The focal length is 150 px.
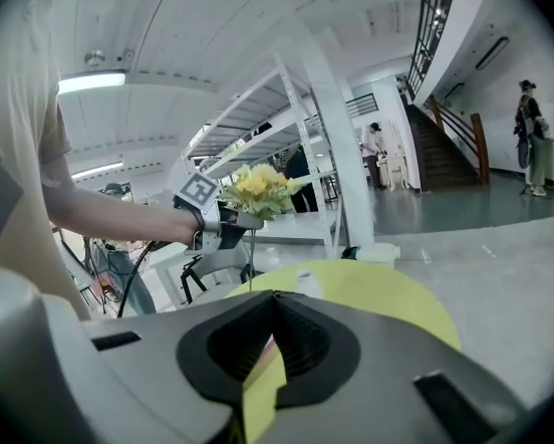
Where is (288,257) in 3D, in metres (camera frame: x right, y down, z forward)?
(0.142, 0.435, 1.830)

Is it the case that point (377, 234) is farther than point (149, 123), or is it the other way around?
point (149, 123)

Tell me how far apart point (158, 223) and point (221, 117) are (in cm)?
152.7

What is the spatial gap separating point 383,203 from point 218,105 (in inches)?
129.60

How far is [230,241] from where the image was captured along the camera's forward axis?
0.326m

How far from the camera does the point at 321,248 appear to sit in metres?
1.800

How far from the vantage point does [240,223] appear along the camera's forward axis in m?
0.302

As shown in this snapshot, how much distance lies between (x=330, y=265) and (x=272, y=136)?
3.473 feet

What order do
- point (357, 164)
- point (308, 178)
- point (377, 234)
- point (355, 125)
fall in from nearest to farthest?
1. point (308, 178)
2. point (357, 164)
3. point (377, 234)
4. point (355, 125)

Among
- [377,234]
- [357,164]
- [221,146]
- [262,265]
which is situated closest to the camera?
[357,164]

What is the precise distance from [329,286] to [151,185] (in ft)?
19.522

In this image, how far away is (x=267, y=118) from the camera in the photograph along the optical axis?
1.606m

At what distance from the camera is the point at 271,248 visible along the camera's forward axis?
2235 millimetres

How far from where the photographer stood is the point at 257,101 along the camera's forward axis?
3.937 feet

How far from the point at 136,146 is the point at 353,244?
4.406m

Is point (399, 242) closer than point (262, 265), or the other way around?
point (399, 242)

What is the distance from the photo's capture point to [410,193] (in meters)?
2.390

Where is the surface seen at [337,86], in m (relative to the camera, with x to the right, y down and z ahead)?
(0.547, -1.180, 1.008)

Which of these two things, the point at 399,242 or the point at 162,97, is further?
the point at 162,97

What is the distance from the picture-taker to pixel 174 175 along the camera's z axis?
4.719 metres

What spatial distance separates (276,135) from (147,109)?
2.495 metres

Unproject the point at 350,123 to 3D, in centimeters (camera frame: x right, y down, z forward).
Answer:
(64.6, -84.7, 109.5)

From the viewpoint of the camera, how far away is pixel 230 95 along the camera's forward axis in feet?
6.064
